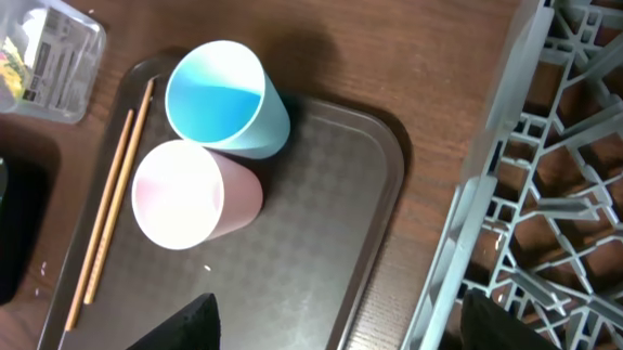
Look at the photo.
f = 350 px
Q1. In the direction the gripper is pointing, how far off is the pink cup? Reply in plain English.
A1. 15.1 centimetres along the approach axis.

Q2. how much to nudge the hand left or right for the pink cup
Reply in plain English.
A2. Best guess: 11.2 centimetres left.

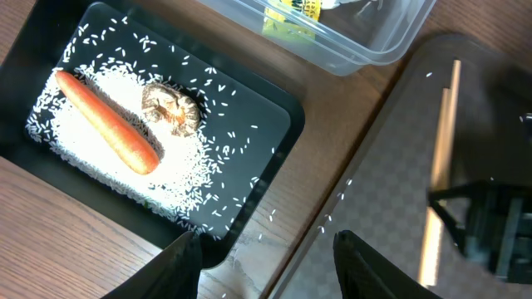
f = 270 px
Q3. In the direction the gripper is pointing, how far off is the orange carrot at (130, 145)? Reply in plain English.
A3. 16.4 centimetres along the approach axis.

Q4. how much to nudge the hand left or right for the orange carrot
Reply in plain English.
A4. Best guess: 13.3 centimetres left.

